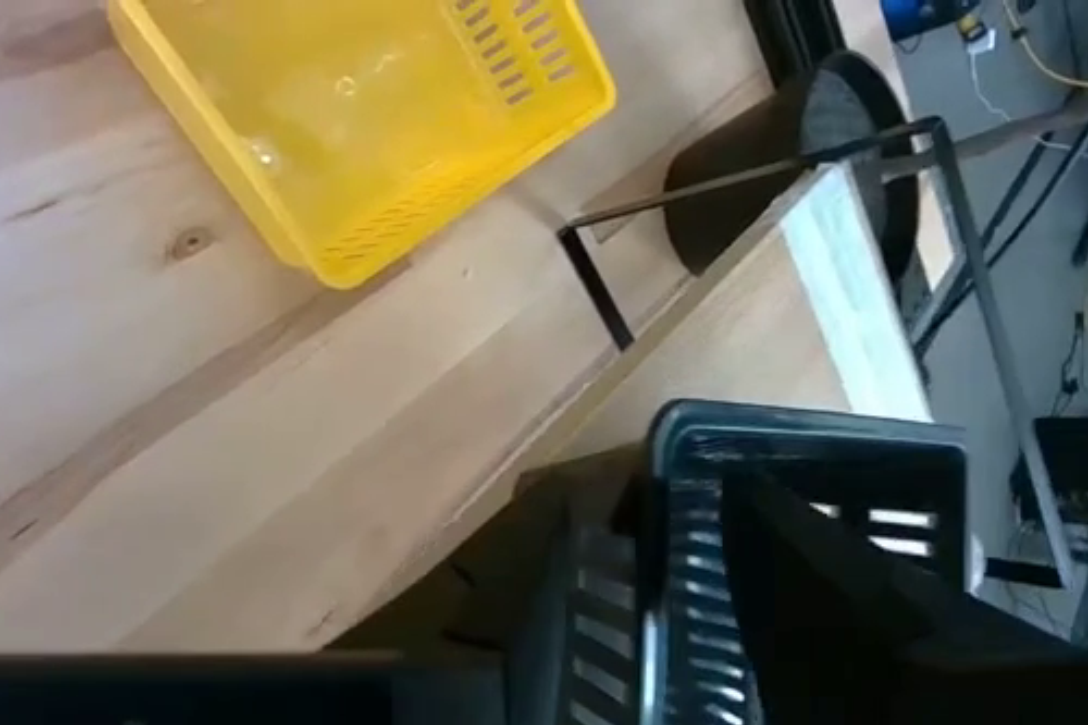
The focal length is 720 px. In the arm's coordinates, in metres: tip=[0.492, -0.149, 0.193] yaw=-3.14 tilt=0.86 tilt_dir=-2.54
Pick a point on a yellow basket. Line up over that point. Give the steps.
Yellow basket: pixel (366, 109)
Going straight down, the gripper lands at: (241, 475)
Gap right in the picture ≈ 0.037 m
Gap up in the picture ≈ 0.142 m
Picture right, in the arm's axes = (cos(yaw), sin(yaw)) = (cos(-3.14), sin(-3.14)) = (-1.000, -0.002)
Picture up, in the arm's axes = (-sin(yaw), cos(yaw)) = (0.002, -1.000)
Move = gap right · picture right + gap up · picture up = 0.037 · (-1.000, -0.002) + 0.142 · (0.002, -1.000) = (-0.037, -0.142) m
Target = tip + move = (0.492, -0.149) + (-0.037, -0.142) = (0.455, -0.291) m
Length of the move = √((-0.037)² + (-0.142)²) = 0.147 m
Lined up already (within 0.02 m)? 0.147 ≥ 0.02, so no
